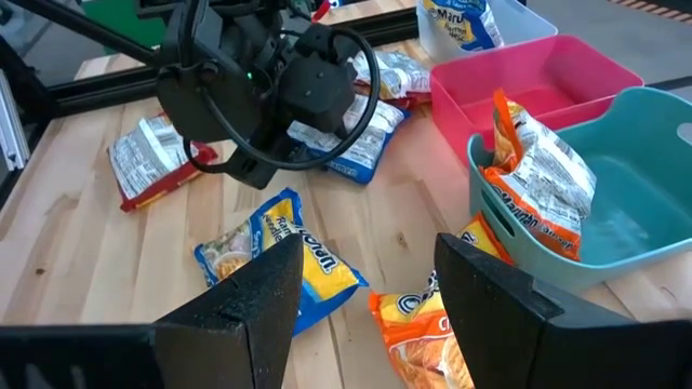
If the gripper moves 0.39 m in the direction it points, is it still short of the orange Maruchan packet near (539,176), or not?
No
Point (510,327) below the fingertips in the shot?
Yes.
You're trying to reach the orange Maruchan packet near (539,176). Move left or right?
Hmm, right.
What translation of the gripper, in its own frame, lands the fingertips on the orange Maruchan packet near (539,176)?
Move 0.139 m right, 0.027 m down and 0.164 m forward.
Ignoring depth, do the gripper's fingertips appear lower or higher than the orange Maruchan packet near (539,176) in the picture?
The gripper's fingertips are lower in the picture.
